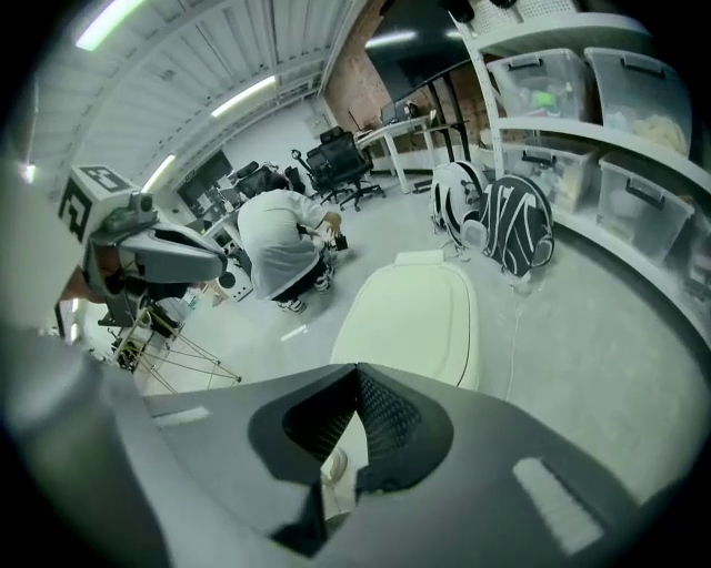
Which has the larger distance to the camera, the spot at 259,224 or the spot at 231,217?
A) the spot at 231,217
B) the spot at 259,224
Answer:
A
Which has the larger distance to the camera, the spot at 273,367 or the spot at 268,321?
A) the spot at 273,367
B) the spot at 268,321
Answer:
B
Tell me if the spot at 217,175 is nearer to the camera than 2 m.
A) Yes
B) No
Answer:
B
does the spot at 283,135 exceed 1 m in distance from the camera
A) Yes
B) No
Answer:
A
